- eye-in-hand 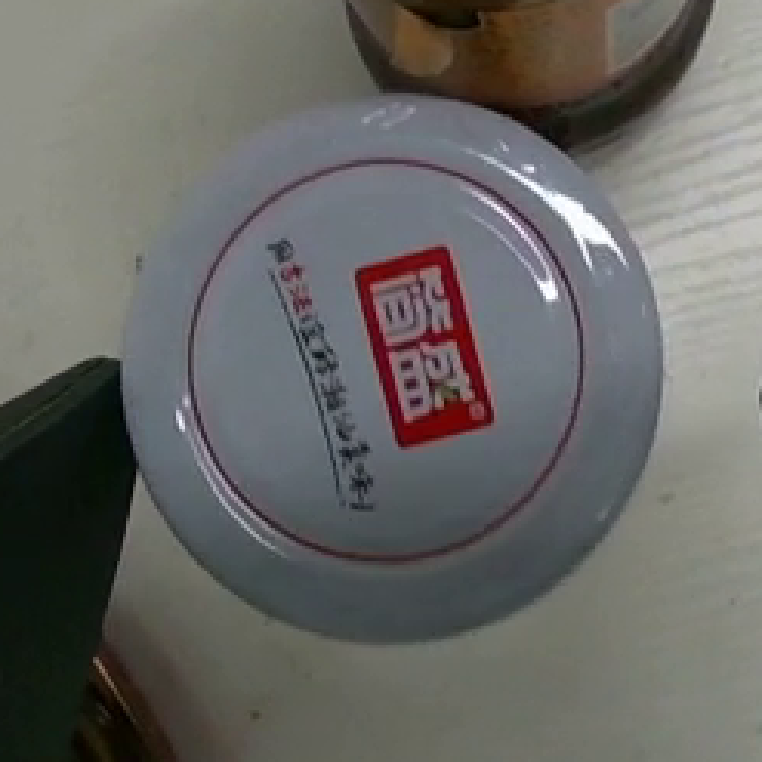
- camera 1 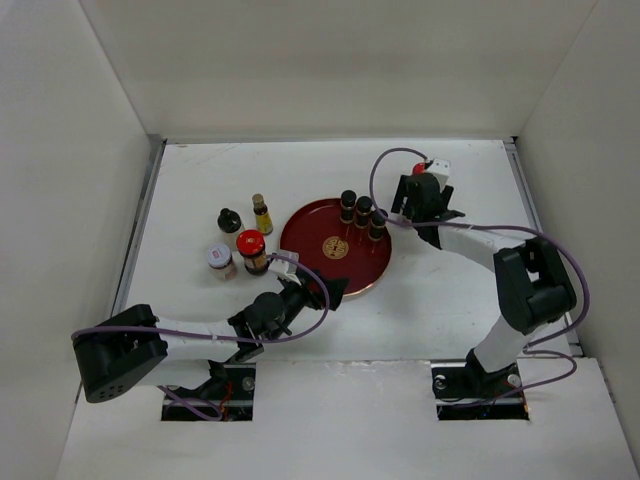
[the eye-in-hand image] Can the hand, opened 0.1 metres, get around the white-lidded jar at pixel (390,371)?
yes
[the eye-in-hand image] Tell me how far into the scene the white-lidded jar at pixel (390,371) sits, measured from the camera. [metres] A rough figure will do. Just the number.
0.13
